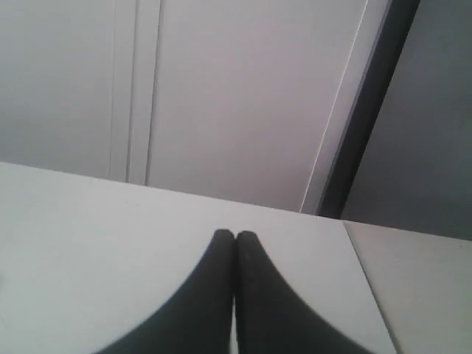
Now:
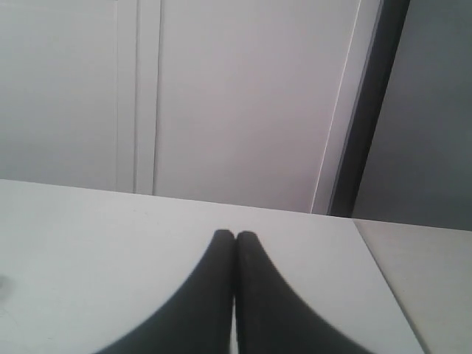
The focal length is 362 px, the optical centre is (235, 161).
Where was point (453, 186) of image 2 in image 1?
[445, 188]
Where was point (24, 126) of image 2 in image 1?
[18, 102]
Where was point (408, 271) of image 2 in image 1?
[392, 279]
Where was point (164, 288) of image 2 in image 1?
[151, 287]
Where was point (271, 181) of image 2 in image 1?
[265, 171]
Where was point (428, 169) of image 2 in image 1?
[421, 170]
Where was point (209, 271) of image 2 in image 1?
on the gripper
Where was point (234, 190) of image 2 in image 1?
[228, 178]
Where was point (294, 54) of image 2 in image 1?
[297, 46]
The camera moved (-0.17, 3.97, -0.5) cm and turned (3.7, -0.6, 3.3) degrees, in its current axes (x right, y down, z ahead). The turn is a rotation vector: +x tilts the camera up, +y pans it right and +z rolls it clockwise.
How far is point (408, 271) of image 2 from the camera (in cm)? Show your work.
In image 1: (392, 279)
Lens distortion: small
Without the rotation = (392, 279) rotated by (-3.7, 0.6, -3.3) degrees = (408, 296)
Parallax in y = 296 − 271 = 25 px
Pixels from centre = 296 − 161 = 135 px
Depth = (focal length × move down − pixels from centre × move ahead) ÷ parallax = (362 × 3.97 − 135 × (-0.5)) ÷ 25 = (1437.14 − (-67.5)) ÷ 25 = 1504.64 ÷ 25 = 60.2 cm
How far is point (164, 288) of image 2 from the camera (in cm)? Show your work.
In image 1: (151, 287)
Lens distortion: small
Without the rotation = (151, 287) rotated by (-3.7, 0.6, -3.3) degrees = (161, 318)
Parallax in y = 318 − 288 = 30 px
Pixels from centre = 318 − 161 = 157 px
Depth = (focal length × move down − pixels from centre × move ahead) ÷ parallax = (362 × 3.97 − 157 × (-0.5)) ÷ 30 = (1437.14 − (-78.5)) ÷ 30 = 1515.64 ÷ 30 = 50.5 cm
